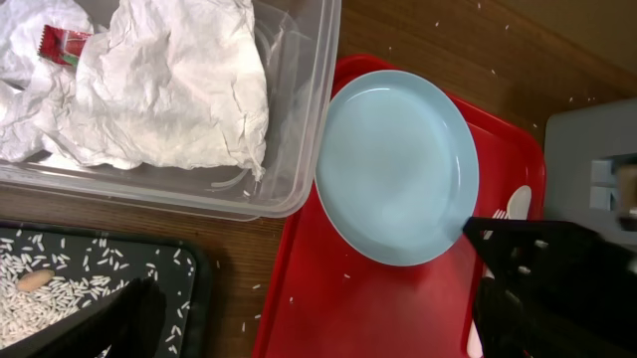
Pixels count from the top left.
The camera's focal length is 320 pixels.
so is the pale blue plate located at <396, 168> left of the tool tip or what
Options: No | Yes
No
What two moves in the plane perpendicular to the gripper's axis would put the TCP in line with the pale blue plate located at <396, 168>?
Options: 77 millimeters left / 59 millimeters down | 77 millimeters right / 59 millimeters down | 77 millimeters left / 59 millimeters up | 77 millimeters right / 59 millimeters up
77 millimeters right / 59 millimeters down
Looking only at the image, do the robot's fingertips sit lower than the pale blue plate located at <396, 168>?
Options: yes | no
yes
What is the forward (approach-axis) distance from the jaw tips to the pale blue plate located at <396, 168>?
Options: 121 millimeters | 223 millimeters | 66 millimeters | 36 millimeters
223 millimeters
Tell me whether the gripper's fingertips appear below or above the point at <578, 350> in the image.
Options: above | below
above
